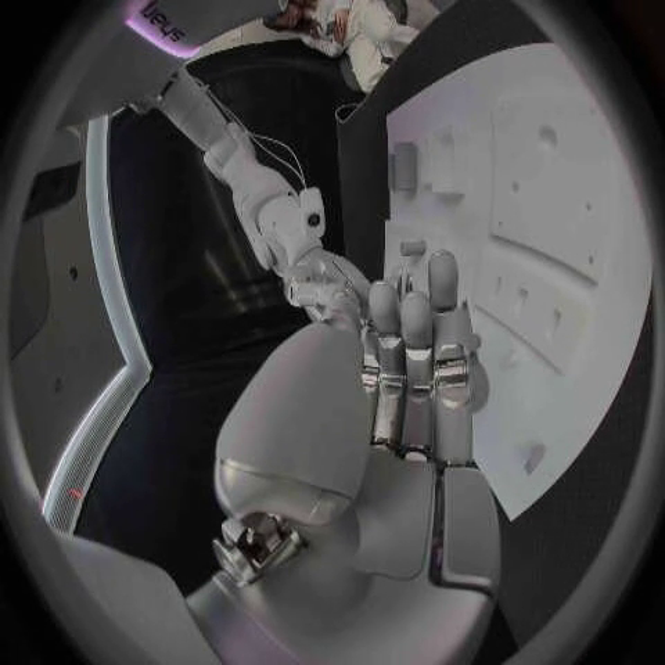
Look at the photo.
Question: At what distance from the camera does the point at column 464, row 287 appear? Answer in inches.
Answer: 8 in

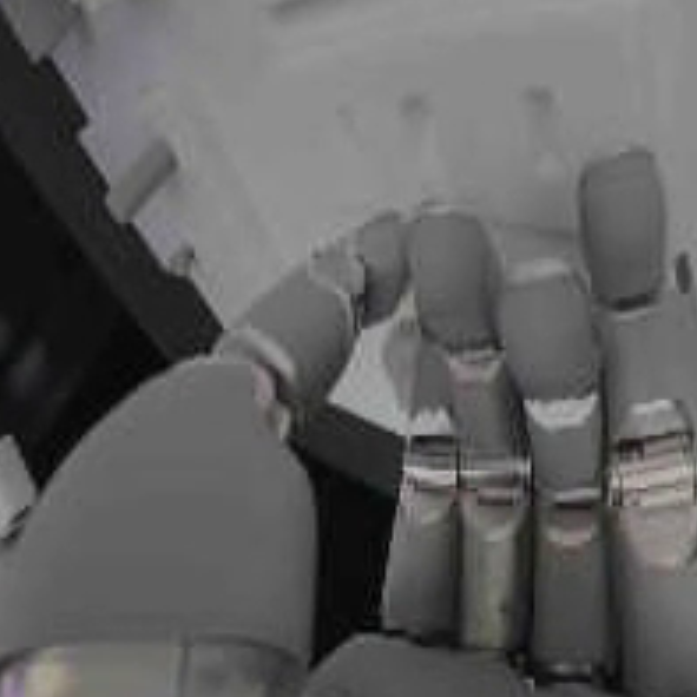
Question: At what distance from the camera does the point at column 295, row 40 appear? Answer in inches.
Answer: 6 in

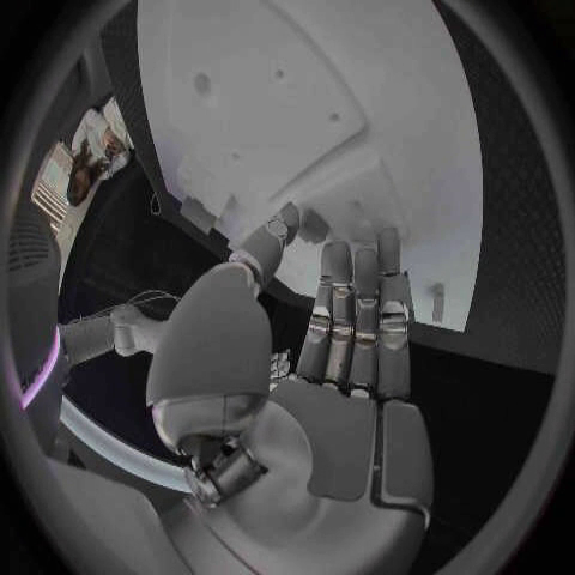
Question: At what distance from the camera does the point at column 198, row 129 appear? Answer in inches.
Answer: 4 in

